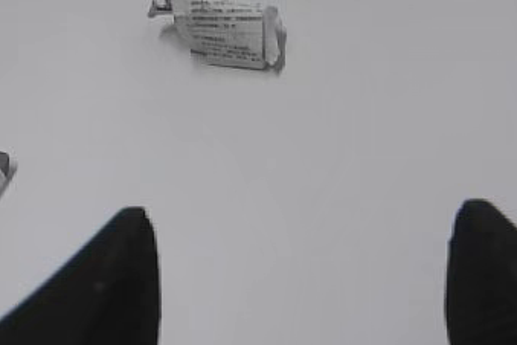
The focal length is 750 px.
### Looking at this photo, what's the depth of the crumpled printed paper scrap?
About 426 millimeters.

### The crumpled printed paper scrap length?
close to 66 millimeters

